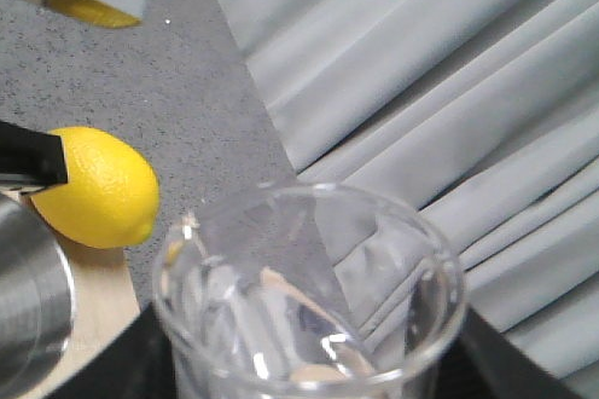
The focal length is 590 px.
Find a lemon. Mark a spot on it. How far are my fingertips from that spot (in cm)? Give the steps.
Where the fingertips would meet: at (314, 324), depth ~ 11.7 cm
Lemon: at (106, 207), depth ~ 33.8 cm
Forward = object depth - fingertip depth = 33.8 - 11.7 = 22.1 cm
Right of the fingertips ~ -11.7 cm
Down from the fingertips ~ -0.7 cm
Distance = sqrt(forward**2 + right**2 + down**2) = sqrt(22.1**2 + (-11.7)**2 + (-0.7)**2) = 25.0 cm
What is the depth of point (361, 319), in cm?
12.1
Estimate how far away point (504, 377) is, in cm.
8.1
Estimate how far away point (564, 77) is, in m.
0.589
